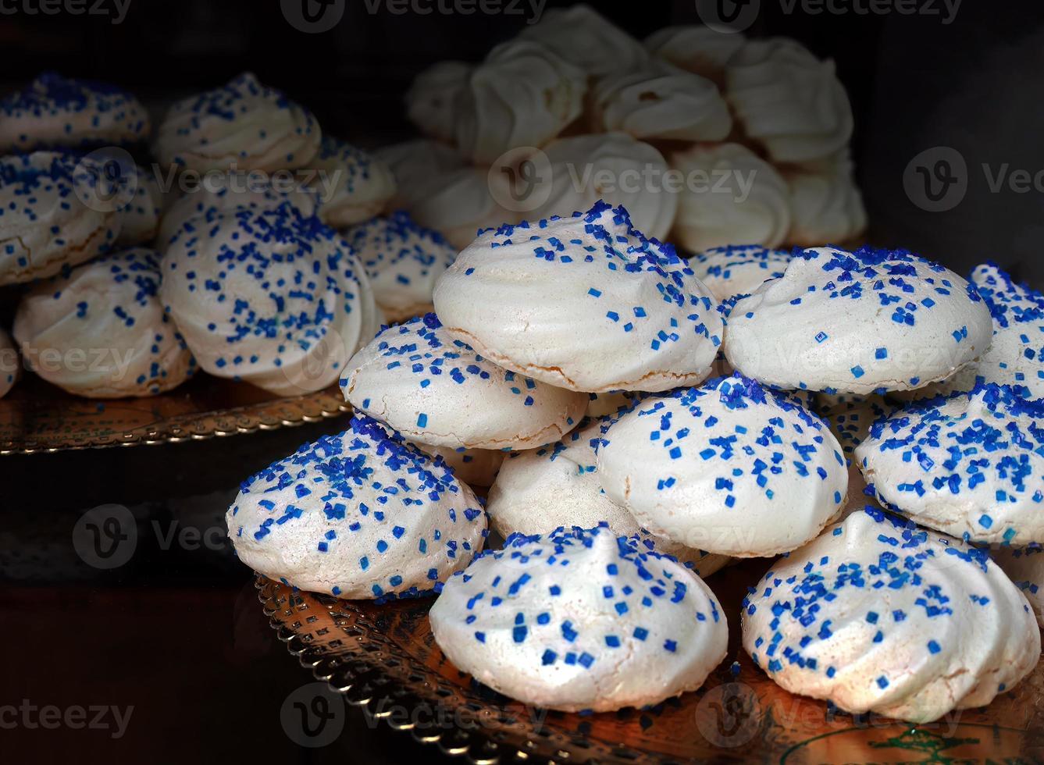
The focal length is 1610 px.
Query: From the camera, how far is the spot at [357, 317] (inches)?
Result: Roughly 22.2 inches.
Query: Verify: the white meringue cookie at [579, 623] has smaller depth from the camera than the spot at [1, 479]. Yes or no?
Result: yes
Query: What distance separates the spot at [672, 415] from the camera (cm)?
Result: I'd estimate 40.6 centimetres.
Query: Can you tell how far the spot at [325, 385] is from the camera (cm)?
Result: Looks like 55.3 centimetres.
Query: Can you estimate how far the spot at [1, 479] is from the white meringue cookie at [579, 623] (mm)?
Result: That's roughly 222 millimetres.
